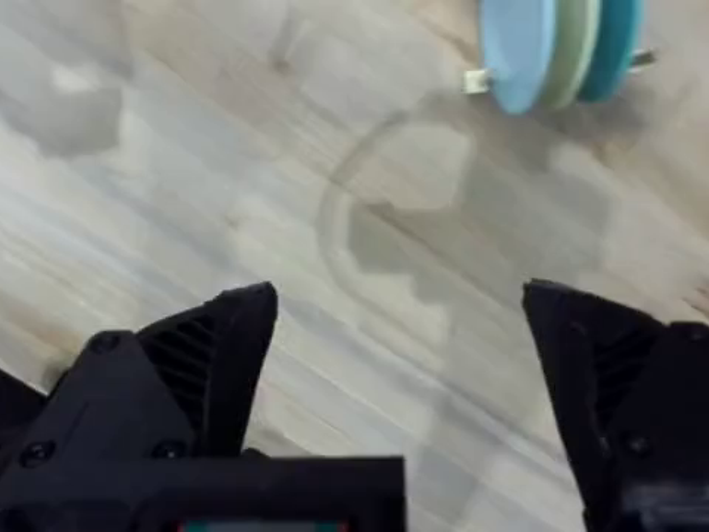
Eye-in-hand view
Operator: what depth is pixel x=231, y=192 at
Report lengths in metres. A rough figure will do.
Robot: 0.44
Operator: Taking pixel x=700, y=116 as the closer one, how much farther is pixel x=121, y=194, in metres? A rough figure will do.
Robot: 0.06
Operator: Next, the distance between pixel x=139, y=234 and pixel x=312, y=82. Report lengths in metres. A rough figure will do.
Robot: 0.19
